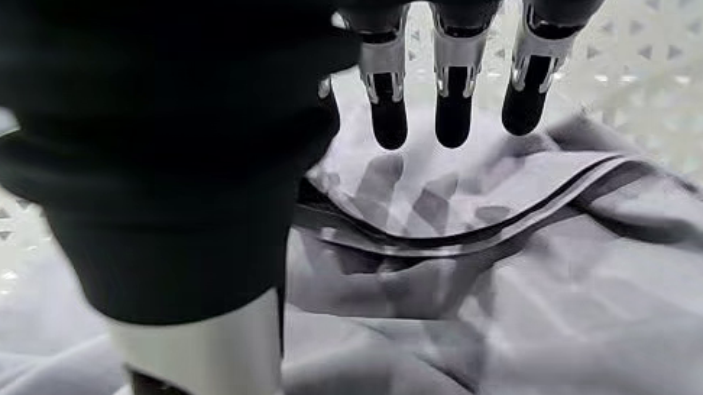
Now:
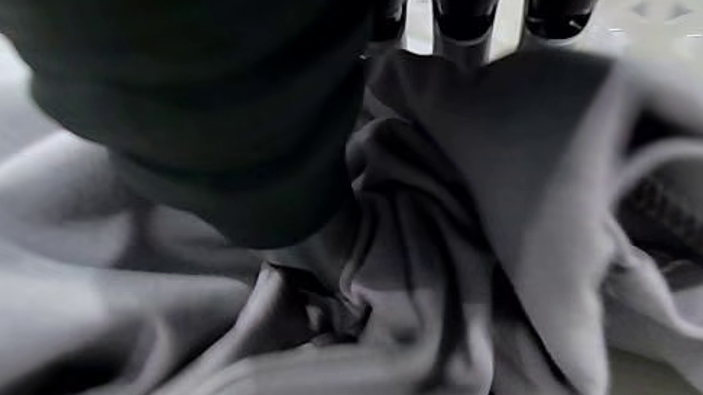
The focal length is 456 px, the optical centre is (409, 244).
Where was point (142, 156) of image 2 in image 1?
on the gripper
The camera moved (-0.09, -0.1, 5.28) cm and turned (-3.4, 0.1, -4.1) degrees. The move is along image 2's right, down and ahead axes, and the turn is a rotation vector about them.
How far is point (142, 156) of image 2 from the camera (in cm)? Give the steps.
Same point in image 1: it moves with the camera, so can't triangulate
Depth by eye: about 6.7 cm
